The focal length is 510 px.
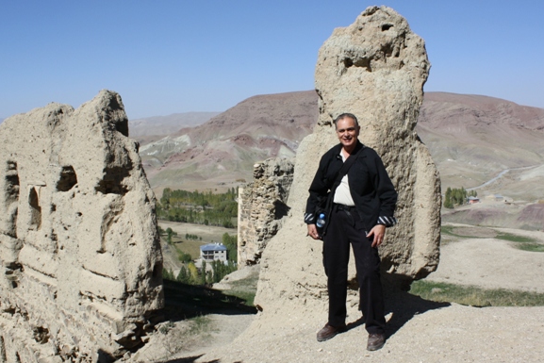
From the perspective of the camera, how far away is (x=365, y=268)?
4292mm

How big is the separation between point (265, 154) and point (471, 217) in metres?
43.7

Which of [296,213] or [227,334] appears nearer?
[296,213]

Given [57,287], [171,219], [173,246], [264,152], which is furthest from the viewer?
[264,152]

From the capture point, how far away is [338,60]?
563 cm

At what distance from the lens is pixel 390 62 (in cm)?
558

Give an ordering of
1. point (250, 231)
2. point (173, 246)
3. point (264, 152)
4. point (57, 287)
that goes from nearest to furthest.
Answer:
1. point (57, 287)
2. point (250, 231)
3. point (173, 246)
4. point (264, 152)

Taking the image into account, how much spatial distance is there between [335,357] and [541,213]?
24.1m

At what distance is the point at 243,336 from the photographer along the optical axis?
572 centimetres

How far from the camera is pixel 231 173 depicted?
202 feet

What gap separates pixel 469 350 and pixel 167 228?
93.5 feet

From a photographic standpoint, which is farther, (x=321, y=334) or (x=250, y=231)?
(x=250, y=231)

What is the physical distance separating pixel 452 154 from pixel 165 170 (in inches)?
1463

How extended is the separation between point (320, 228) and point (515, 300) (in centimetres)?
818

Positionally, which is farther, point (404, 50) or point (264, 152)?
point (264, 152)

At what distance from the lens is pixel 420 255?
5.29 metres

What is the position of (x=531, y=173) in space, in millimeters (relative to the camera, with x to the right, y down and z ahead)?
(24987, -816, 48905)

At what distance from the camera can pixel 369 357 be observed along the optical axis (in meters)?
4.20

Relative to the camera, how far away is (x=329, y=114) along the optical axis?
5.55 meters

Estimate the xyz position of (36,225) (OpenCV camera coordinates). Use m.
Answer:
(-3.69, 0.70, 8.12)

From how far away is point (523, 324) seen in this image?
4.56 metres

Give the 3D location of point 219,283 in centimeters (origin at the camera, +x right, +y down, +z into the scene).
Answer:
(-150, 290, 1460)

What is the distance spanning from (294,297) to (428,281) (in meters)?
8.79
